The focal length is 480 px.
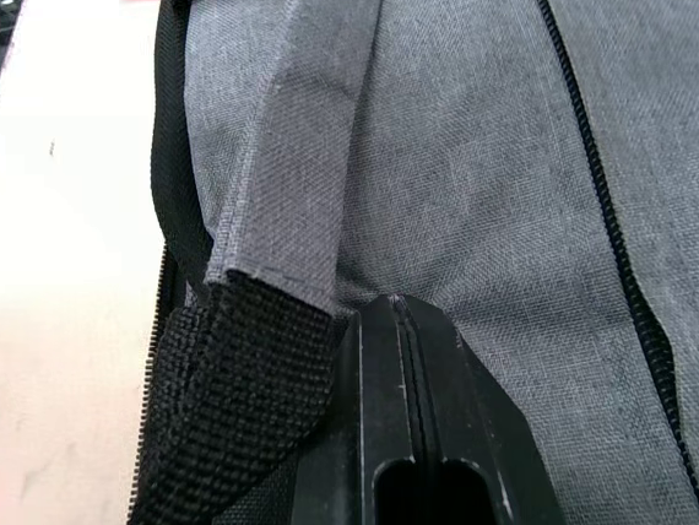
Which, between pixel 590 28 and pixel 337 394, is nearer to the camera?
pixel 337 394

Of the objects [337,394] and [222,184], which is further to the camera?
[222,184]

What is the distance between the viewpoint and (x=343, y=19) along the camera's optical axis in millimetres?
101

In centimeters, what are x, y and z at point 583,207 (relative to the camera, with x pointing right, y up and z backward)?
(4.4, 1.0, -9.0)

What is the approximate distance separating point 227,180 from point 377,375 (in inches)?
2.20

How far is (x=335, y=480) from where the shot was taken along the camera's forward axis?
5.6 centimetres

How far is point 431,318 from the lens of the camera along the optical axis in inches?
3.14

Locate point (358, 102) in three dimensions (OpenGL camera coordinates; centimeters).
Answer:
(0.2, 3.4, -10.3)

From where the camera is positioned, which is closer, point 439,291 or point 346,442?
point 346,442

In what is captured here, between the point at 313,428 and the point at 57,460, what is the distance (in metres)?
0.098

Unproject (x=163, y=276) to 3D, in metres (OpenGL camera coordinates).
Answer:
(-0.044, -0.003, -0.115)

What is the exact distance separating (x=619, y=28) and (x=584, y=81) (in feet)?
0.050

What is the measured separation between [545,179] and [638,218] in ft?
0.059

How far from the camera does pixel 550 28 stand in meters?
0.101

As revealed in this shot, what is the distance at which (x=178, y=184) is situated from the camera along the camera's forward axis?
0.356ft

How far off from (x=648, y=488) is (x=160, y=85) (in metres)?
0.130

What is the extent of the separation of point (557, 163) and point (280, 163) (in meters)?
0.055

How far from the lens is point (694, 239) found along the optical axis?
8.4 cm

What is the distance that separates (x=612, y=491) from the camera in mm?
75

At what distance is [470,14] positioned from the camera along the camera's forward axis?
10.4 centimetres

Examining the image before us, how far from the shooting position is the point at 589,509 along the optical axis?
7.5 cm
